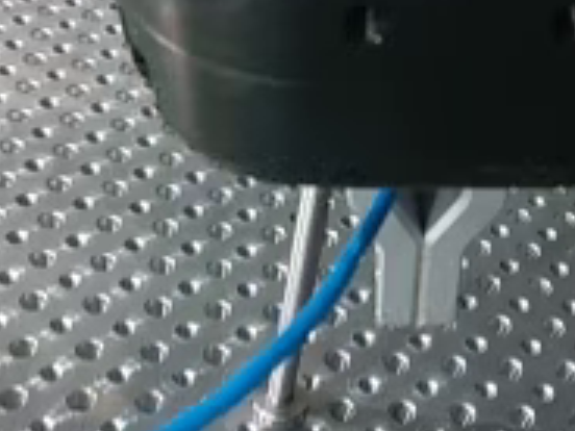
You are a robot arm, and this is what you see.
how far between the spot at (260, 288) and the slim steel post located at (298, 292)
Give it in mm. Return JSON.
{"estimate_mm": 78}
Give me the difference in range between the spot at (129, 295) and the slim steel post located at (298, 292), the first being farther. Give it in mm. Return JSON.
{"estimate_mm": 67}
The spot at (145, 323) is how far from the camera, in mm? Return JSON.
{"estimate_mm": 316}
